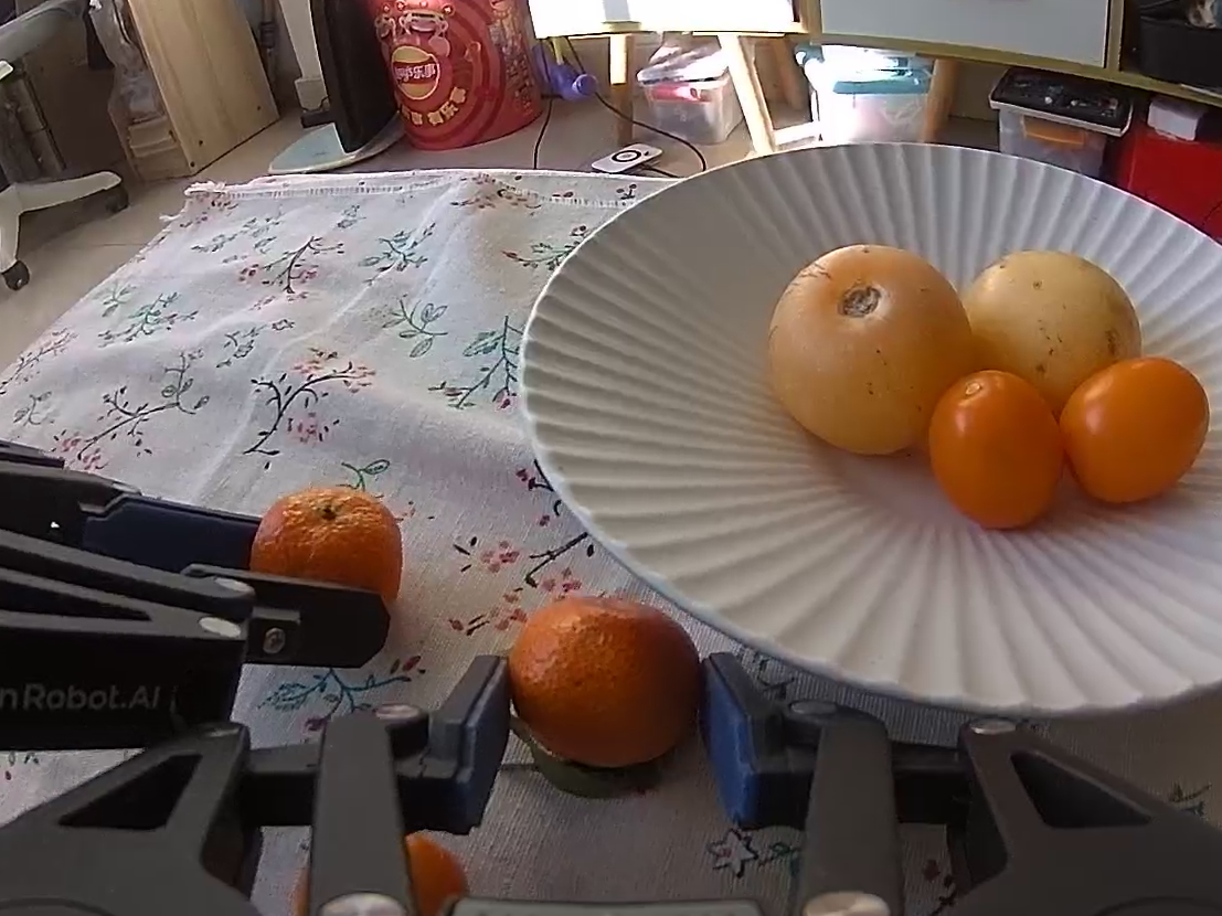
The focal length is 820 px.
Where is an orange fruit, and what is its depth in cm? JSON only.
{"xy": [606, 675], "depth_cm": 13.7}
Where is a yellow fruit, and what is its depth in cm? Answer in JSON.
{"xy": [870, 332], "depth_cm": 17.4}
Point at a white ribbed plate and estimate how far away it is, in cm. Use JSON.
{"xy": [832, 562], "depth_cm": 15.6}
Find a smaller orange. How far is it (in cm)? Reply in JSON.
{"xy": [336, 536], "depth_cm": 17.9}
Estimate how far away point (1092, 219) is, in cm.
21.5
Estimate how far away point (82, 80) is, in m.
1.465
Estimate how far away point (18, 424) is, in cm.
29.6
